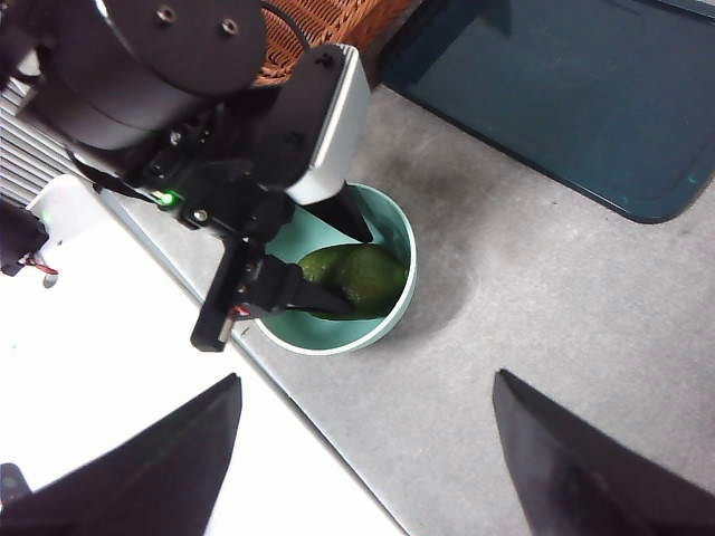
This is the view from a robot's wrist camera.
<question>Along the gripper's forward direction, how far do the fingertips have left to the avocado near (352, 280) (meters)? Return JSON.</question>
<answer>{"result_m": 0.192}</answer>
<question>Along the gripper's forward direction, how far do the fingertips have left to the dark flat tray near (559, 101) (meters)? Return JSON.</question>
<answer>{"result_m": 0.287}</answer>
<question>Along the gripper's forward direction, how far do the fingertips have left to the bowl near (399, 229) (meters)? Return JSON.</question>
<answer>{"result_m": 0.216}</answer>
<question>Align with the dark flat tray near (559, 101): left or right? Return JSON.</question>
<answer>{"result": "right"}</answer>
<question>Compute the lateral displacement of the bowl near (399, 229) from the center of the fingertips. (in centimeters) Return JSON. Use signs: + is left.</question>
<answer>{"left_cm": -2.1}</answer>
